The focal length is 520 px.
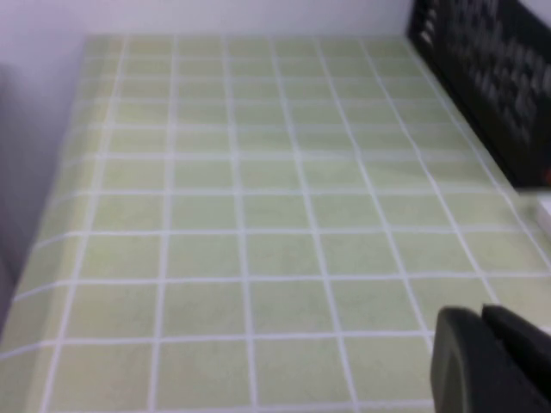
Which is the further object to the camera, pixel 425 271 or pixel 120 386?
pixel 425 271

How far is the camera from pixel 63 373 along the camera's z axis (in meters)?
0.258

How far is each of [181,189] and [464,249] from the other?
0.643ft

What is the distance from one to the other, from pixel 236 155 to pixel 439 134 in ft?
0.576

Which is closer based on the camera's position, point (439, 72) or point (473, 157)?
point (473, 157)

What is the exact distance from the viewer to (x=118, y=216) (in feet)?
1.129

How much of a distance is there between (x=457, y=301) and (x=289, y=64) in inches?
12.05

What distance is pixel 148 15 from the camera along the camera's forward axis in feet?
1.772

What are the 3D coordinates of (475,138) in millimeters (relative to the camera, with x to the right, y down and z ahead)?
(167, -62, 445)

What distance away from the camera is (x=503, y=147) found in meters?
0.413

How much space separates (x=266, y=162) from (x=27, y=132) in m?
0.346

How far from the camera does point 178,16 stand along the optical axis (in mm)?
545

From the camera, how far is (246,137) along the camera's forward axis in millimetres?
424

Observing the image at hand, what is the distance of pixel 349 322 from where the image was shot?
0.965 feet

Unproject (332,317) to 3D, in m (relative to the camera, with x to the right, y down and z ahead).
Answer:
(0.031, 0.059, 0.296)

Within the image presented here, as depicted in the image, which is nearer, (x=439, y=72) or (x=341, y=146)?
(x=341, y=146)

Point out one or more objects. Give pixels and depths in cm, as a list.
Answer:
- holder (491, 77): 42.9 cm

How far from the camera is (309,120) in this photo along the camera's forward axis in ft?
1.480
